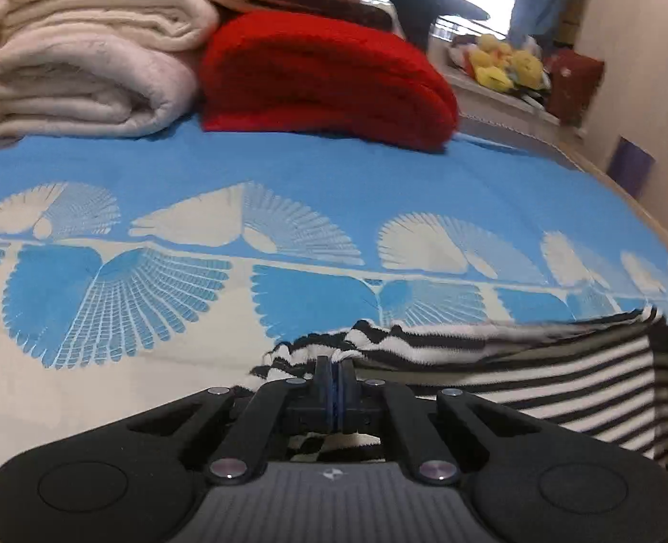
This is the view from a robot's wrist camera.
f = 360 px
Does the point at (x=110, y=306) fall at a range of less than 15 cm from the camera?
no
Does the point at (x=280, y=400) fall at a range of less than 18 cm from the camera?
yes
Does the point at (x=110, y=291) fall at a range of less than 70 cm from the camera?
yes
Does the point at (x=144, y=122) fall at a range of less than 100 cm from the camera?
yes
Does the point at (x=558, y=65) fall at a range of less than 70 cm from the camera?
no
